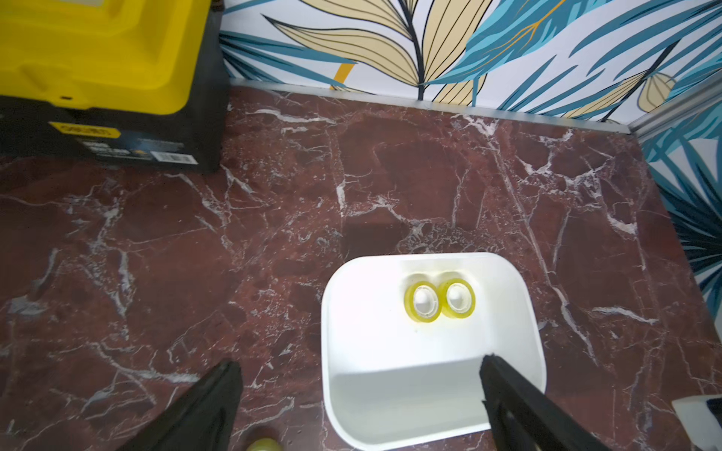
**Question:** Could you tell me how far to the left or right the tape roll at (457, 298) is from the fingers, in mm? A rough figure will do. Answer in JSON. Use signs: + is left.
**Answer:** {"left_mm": -128}

